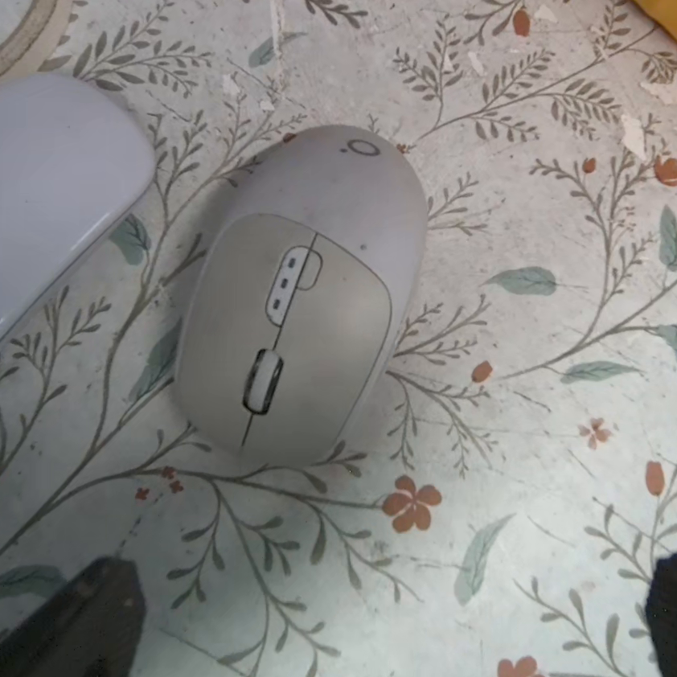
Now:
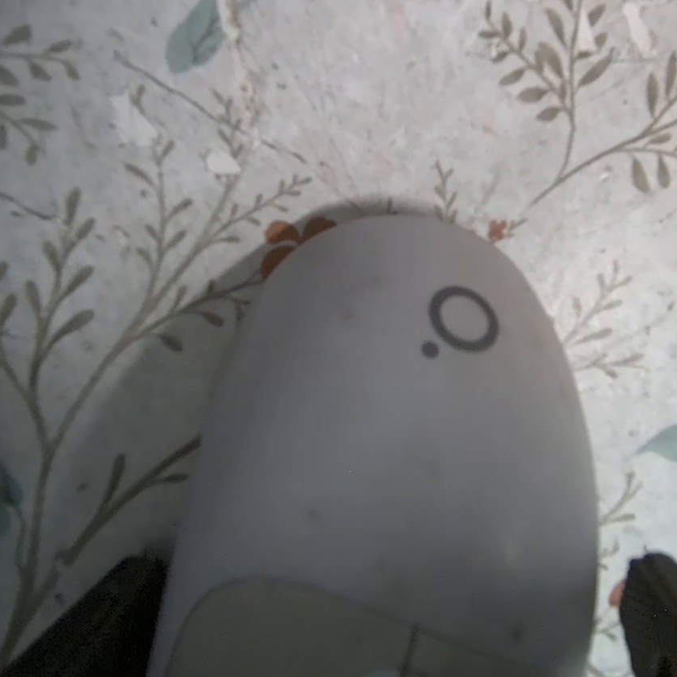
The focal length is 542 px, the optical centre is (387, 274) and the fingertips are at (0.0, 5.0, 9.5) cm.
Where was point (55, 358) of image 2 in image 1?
[178, 182]
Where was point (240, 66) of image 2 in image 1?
[280, 66]
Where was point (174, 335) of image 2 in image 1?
[233, 179]
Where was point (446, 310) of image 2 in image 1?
[355, 144]
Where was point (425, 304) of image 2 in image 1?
[346, 141]
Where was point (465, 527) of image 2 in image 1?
[346, 201]
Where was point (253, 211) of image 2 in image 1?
[278, 127]
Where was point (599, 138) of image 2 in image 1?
[456, 110]
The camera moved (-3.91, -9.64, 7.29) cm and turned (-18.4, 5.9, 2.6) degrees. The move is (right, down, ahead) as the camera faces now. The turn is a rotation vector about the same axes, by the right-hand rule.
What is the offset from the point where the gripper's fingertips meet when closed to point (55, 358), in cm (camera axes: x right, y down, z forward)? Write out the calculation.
Match in image 1: (178, 182)
Lens distortion: small
Without the rotation = (178, 182) rotated by (18.4, -5.9, -2.6) degrees = (72, -12)
Shift in y = -12 − 358 = -370 px
Pixels from centre = -12 − 274 = -286 px
Depth = (focal length × move down − pixels from centre × move ahead) / shift = (542 × (-9.64) − (-286) × 7.29) / (-370) = (-5224.88 − (-2084.94)) / (-370) = -3139.94 / (-370) = 8.5 cm
Right of the camera = (x − centre x) × depth / focal length = (55 − 387) × 8.5 / 542 = -5.2 cm
Down from the camera = (y − centre y) × depth / focal length = (358 − 274) × 8.5 / 542 = 1.3 cm
From the fingertips = (right, down, depth) − fingertips = (-5.2, 1.3, 8.5) − (0.0, 5.0, 9.5) = (-5.2, -3.7, -1.0) cm
Is that point where the fingertips would close? no
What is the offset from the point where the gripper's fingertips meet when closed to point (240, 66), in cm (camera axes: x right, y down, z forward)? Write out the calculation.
Match in image 1: (280, 66)
Lens distortion: small, but non-square pixels can throw off triangulation
Estimated depth ≈ 9.0 cm
Right of the camera ≈ -2.4 cm
Down from the camera ≈ -3.2 cm
From the fingertips = (right, down, depth) − fingertips = (-2.4, -3.2, 9.0) − (0.0, 5.0, 9.5) = (-2.4, -8.2, -0.5) cm
Is that point where the fingertips would close? no
